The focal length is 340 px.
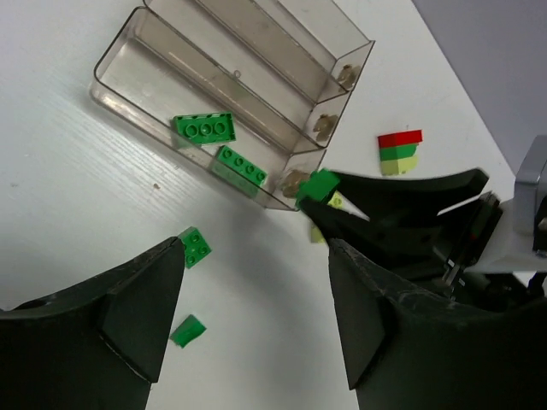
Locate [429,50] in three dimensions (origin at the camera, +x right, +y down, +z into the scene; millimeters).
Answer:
(276, -268, 565)

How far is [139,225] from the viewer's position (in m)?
0.340

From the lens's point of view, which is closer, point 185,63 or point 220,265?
point 185,63

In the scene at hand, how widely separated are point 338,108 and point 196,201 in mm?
197

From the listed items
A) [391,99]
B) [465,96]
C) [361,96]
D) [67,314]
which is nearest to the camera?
[67,314]

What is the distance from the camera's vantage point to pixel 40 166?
0.296 meters

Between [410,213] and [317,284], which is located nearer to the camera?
[410,213]

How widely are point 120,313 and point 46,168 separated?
10.70 inches

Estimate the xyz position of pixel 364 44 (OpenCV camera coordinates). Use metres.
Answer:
(0.122, -0.204, 0.416)

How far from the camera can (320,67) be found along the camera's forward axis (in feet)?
1.464

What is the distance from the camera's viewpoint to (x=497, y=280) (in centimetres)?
21.8

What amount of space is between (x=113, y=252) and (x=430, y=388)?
0.323 m

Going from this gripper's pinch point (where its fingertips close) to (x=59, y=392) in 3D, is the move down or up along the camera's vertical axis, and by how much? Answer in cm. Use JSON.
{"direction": "down", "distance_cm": 2.0}

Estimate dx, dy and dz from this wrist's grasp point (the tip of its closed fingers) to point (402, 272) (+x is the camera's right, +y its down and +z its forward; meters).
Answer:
(0.092, 0.025, 0.064)

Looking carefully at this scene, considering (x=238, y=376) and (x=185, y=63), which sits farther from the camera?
(x=238, y=376)

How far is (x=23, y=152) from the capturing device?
28.9cm

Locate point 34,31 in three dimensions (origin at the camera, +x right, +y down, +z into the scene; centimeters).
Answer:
(-20.4, -15.5, 29.1)

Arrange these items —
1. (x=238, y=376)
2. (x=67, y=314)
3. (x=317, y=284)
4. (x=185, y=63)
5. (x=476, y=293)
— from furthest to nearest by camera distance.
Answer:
(x=317, y=284), (x=238, y=376), (x=185, y=63), (x=476, y=293), (x=67, y=314)

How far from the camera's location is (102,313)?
0.258ft

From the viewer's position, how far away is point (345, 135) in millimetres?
476

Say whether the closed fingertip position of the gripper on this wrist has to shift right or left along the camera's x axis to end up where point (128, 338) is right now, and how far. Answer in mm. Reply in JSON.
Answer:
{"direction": "left", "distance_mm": 33}

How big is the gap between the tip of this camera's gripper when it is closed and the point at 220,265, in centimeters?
24.6

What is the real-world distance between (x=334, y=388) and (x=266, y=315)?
17.0 centimetres

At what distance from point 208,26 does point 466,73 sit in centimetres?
48.1

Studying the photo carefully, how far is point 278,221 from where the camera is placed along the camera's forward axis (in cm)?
42.3

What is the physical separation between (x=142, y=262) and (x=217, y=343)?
0.310 metres

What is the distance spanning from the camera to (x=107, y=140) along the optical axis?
0.322 meters
